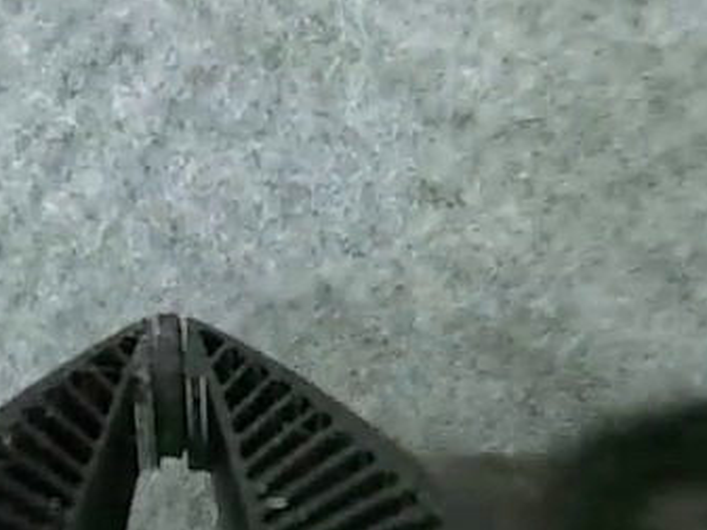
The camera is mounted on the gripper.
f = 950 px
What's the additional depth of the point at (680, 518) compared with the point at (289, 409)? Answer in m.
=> 0.059 m
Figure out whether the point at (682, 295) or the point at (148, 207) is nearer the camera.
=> the point at (148, 207)
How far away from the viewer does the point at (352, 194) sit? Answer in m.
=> 0.159 m
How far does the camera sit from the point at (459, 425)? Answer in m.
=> 0.167 m
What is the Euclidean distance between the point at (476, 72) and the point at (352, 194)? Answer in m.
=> 0.030 m
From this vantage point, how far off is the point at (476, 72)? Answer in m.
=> 0.164 m
